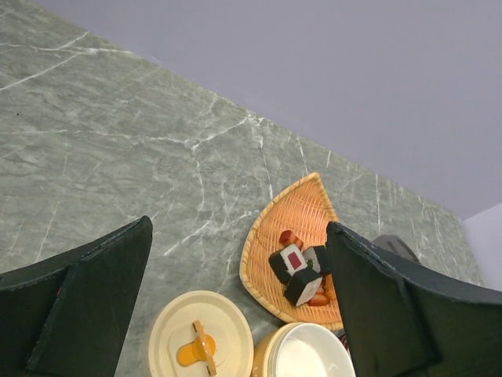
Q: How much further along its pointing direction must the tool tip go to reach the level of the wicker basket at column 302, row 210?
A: Approximately 20.1 cm.
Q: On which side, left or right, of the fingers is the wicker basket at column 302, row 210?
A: Right.
